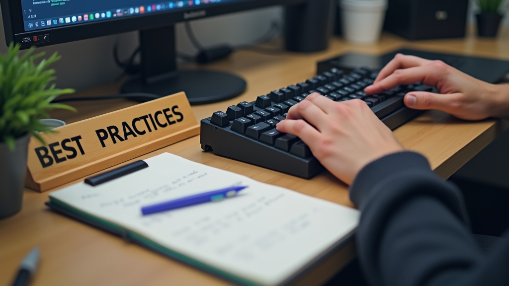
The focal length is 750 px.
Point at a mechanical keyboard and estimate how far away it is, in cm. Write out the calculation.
Location: (273, 108)
Edge pixels: (202, 147), (432, 88)
Size in the image = √((432 - 202)² + (147 - 88)²) = 237 px
Actual size ≈ 23.1 cm
Distance = focal length × actual size / size in the image = 750 × 23.1 / 237 = 73.1 cm
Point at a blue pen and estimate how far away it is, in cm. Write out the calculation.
Location: (193, 200)
Edge pixels: (141, 211), (246, 186)
Size in the image = √((246 - 141)² + (211 - 186)²) = 108 px
Actual size ≈ 8.8 cm
Distance = focal length × actual size / size in the image = 750 × 8.8 / 108 = 61.1 cm
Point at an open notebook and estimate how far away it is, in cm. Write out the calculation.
Location: (215, 227)
Edge pixels: (49, 194), (347, 237)
Size in the image = √((347 - 49)² + (237 - 194)²) = 301 px
Actual size ≈ 23.9 cm
Distance = focal length × actual size / size in the image = 750 × 23.9 / 301 = 59.6 cm
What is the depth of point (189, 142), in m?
0.769
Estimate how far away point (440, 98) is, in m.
0.815
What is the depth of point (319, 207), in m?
0.622
